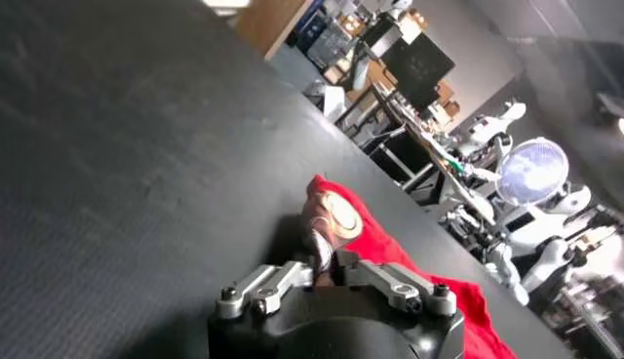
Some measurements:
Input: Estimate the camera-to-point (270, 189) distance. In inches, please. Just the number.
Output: 10.9
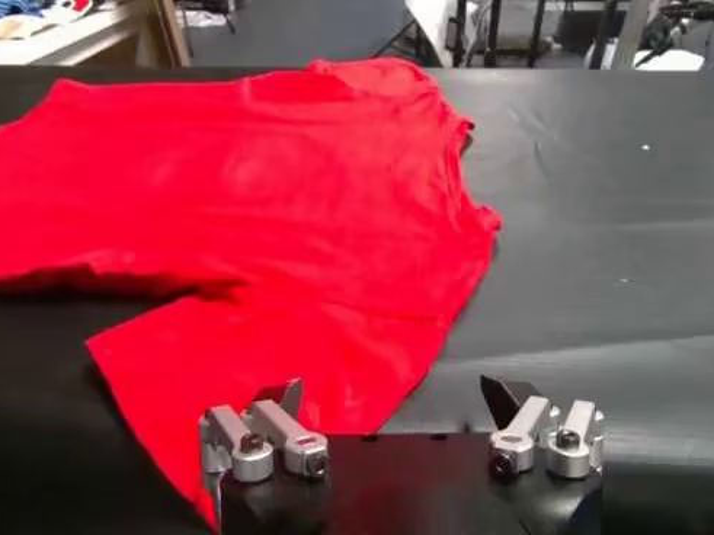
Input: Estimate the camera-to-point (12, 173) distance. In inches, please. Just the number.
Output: 16.9
